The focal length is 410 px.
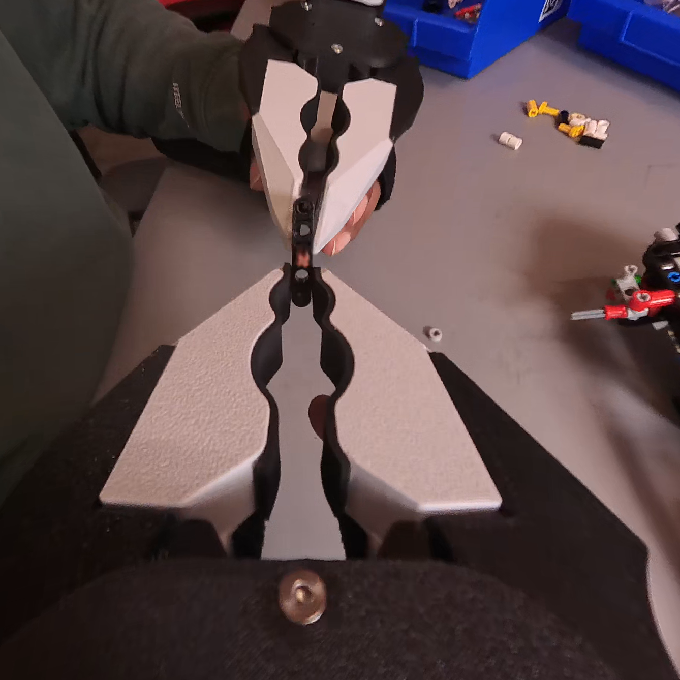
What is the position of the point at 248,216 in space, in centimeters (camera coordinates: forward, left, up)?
(31.2, 7.4, 9.9)

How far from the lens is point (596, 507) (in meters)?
0.073

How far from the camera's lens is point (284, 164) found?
155 mm

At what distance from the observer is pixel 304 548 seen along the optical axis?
0.648 feet

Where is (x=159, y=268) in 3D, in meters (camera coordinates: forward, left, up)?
(0.289, 0.135, 0.054)

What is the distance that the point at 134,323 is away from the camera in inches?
10.41

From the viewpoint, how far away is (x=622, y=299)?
0.708ft

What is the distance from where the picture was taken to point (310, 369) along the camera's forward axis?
0.244 metres

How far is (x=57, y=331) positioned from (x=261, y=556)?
163 mm

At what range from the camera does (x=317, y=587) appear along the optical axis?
5.4cm

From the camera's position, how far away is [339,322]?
0.342ft

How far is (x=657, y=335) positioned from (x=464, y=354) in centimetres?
10.7

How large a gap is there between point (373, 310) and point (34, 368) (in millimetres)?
195

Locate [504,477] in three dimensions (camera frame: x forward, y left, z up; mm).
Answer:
(72, -26, -22)

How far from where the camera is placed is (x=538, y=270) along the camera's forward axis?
0.897 ft

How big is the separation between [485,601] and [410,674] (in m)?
0.012

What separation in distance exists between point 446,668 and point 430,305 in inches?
8.94

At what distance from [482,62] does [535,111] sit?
8.4 centimetres
